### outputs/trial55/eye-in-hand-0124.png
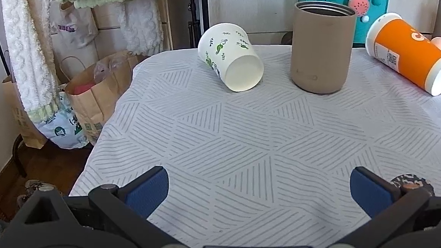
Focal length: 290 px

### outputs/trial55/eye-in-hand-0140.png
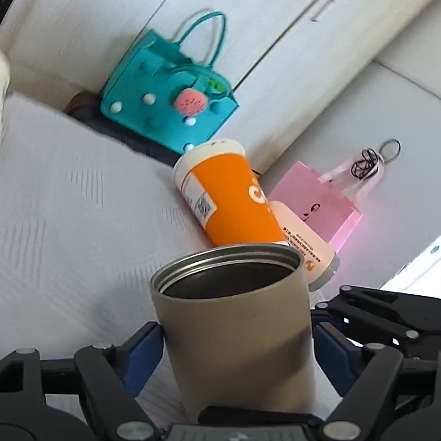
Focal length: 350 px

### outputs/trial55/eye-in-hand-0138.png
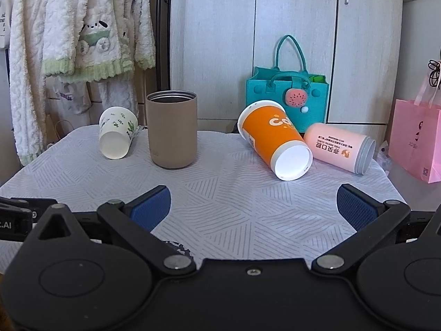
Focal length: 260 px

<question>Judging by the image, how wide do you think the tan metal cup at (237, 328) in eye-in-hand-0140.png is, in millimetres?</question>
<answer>About 62 millimeters across.</answer>
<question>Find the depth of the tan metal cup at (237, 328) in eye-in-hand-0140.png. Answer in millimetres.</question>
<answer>That's 129 millimeters.</answer>
